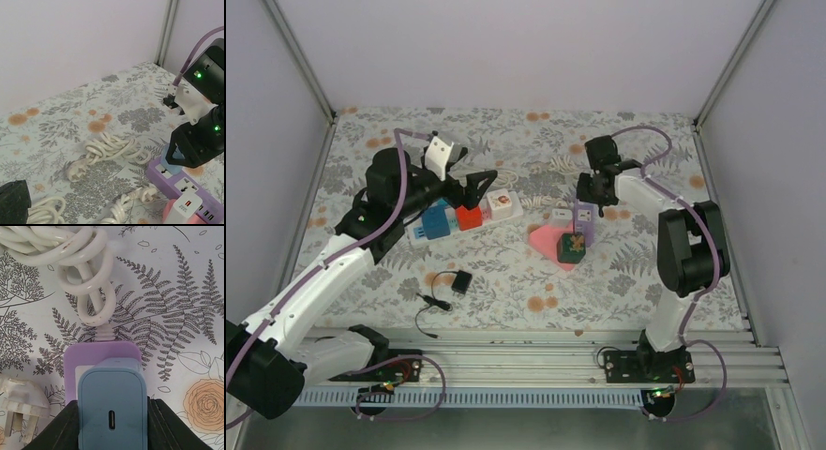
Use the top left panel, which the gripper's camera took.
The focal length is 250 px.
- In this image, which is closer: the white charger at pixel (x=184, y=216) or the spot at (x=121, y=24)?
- The white charger at pixel (x=184, y=216).
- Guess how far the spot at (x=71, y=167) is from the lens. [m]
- 0.482m.
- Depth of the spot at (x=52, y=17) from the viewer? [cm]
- 55.0cm.
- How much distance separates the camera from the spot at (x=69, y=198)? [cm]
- 45.0cm.
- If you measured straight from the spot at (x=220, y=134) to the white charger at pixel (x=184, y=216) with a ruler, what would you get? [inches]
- 4.8in.
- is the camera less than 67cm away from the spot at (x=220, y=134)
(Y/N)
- Y.
